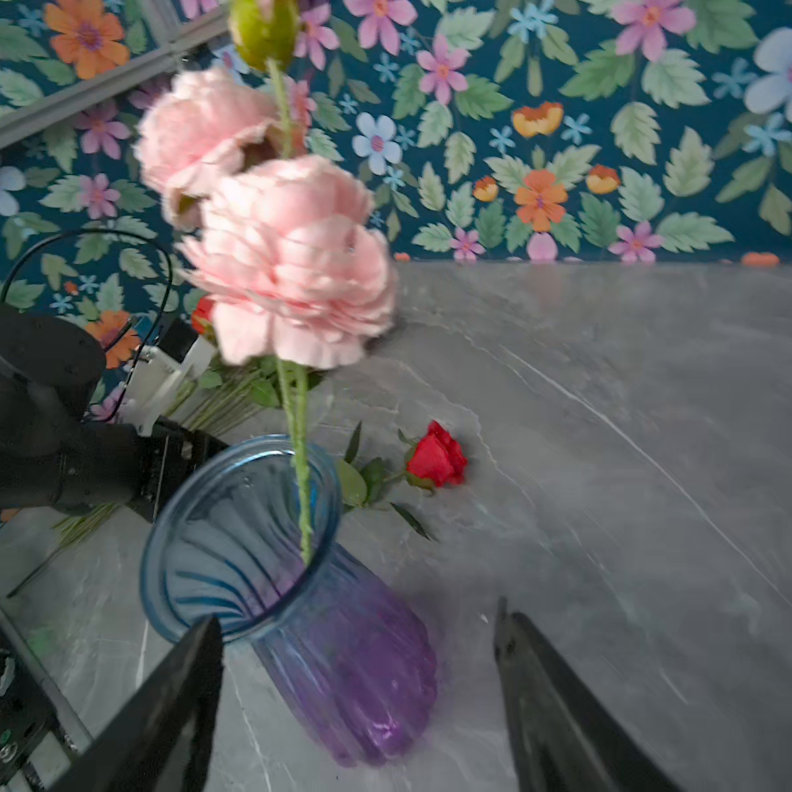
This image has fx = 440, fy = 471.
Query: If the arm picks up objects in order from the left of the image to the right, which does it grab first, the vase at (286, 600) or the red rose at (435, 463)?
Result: The vase.
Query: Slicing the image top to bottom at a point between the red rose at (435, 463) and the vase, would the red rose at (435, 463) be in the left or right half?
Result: Right.
